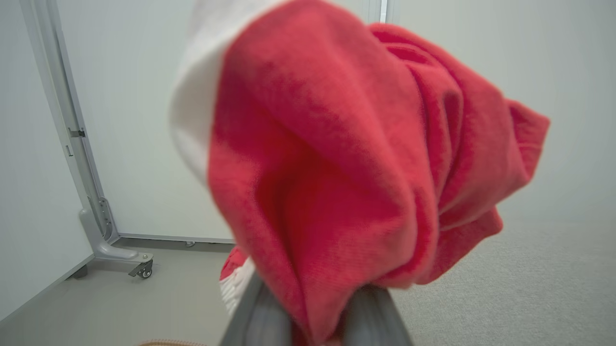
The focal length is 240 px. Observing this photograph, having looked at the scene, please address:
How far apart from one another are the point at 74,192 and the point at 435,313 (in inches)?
40.56

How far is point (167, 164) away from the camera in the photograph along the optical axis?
0.829 m

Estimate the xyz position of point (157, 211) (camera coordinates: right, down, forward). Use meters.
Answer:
(-0.579, 0.152, 0.896)

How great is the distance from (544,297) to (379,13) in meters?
0.710

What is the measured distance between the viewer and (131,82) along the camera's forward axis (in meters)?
0.741

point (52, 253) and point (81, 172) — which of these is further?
point (81, 172)

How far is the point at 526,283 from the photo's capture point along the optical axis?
0.324m

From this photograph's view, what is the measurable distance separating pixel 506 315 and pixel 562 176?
775 millimetres

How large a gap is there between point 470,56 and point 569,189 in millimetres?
580

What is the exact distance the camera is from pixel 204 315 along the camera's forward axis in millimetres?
687

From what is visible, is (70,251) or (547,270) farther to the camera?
(70,251)

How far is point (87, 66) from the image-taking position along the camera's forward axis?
28.72 inches

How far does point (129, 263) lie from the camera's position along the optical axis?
82.1cm

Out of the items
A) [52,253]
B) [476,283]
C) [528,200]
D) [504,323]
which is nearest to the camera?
[504,323]

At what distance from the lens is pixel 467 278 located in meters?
0.341

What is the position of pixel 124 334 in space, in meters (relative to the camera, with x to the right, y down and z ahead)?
(-0.509, 0.454, 0.624)

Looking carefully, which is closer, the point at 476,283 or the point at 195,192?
the point at 476,283

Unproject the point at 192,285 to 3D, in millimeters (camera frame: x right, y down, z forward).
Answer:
(-393, 391, 795)

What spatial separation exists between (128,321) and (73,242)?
326 mm

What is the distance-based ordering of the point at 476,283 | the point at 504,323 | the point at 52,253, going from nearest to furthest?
1. the point at 504,323
2. the point at 476,283
3. the point at 52,253

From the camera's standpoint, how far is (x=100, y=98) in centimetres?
76.3

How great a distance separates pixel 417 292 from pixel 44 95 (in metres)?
1.036

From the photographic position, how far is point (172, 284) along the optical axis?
0.799 meters
